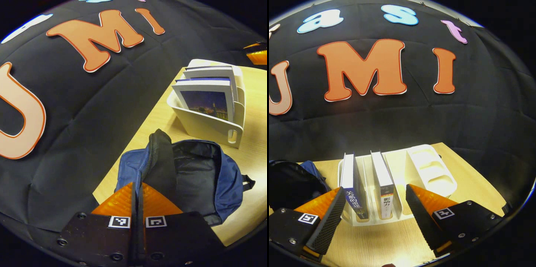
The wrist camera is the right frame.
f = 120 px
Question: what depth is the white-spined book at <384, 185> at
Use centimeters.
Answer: approx. 22.7 cm

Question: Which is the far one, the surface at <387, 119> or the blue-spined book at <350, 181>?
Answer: the surface at <387, 119>

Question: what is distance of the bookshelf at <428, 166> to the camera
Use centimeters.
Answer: approx. 39.9 cm

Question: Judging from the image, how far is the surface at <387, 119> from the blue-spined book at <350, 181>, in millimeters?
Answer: approx. 404 mm

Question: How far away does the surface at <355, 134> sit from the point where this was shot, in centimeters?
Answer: approx. 56.7 cm

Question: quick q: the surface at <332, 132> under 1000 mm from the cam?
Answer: yes

